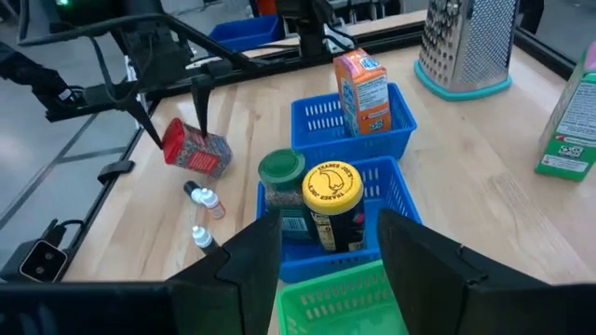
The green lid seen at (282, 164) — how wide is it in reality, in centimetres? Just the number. 4.3
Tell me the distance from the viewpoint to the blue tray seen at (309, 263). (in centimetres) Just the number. 25.8
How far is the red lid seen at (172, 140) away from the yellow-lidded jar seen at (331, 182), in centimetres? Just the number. 25.7
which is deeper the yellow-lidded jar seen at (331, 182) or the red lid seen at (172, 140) red lid
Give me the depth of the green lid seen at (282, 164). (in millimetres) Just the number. 277
